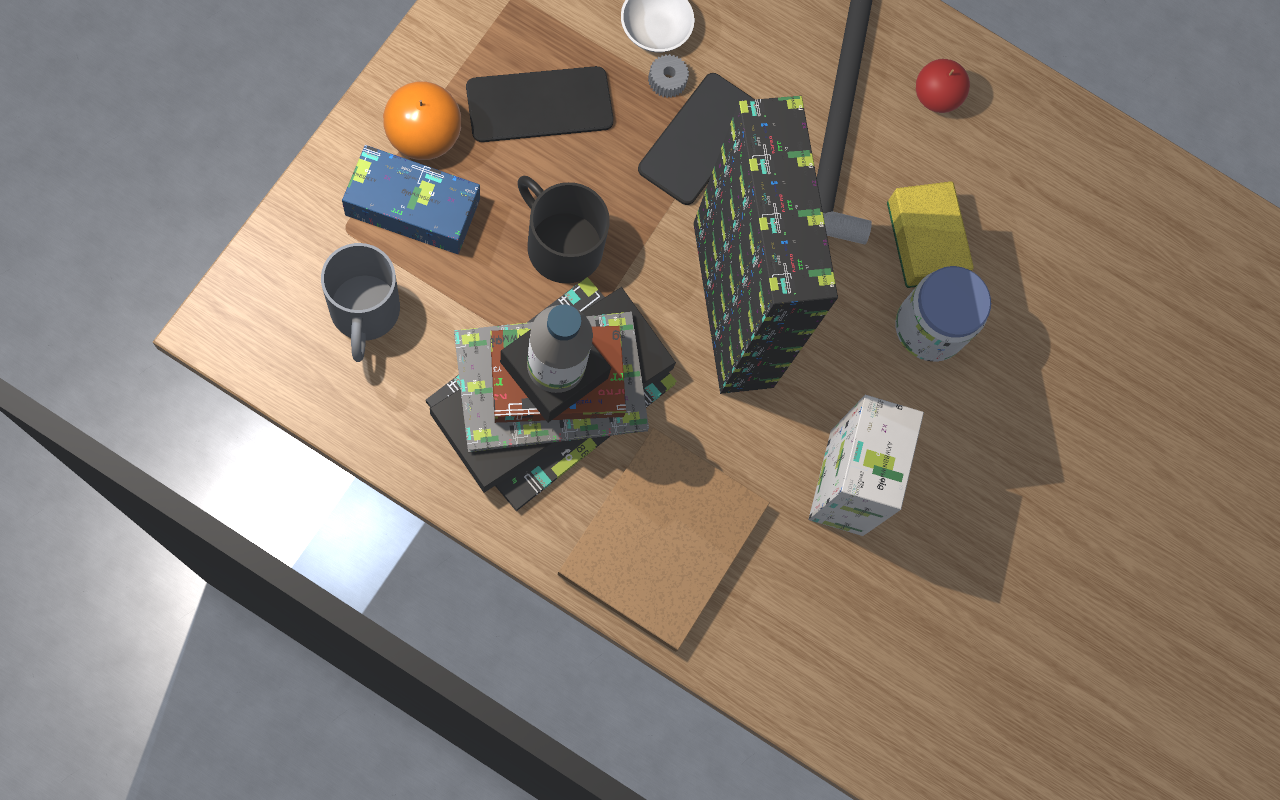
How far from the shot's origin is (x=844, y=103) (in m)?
1.71

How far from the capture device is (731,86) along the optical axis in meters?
1.72

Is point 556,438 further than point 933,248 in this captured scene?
No

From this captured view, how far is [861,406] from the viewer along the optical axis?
4.896ft

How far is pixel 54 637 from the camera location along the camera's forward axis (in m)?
2.39

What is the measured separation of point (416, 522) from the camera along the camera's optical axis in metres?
2.49

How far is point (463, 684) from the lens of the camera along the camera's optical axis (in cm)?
128.6

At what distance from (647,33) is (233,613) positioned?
1213 mm

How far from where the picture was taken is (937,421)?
165.3 cm

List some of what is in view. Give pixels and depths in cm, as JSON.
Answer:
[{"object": "jar", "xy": [943, 313], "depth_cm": 158.1}, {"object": "mug", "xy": [361, 289], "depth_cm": 161.9}]

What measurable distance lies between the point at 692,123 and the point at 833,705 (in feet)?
2.13

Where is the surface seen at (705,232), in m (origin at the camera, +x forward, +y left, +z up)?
(1.617, -0.069, 0.177)

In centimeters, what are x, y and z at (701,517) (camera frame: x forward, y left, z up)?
(157.7, -6.3, -12.1)

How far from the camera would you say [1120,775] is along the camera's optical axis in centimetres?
157.5

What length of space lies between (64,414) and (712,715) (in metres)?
1.15

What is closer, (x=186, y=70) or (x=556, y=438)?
(x=556, y=438)

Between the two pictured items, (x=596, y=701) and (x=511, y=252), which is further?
(x=596, y=701)

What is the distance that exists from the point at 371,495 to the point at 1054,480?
122.5 cm
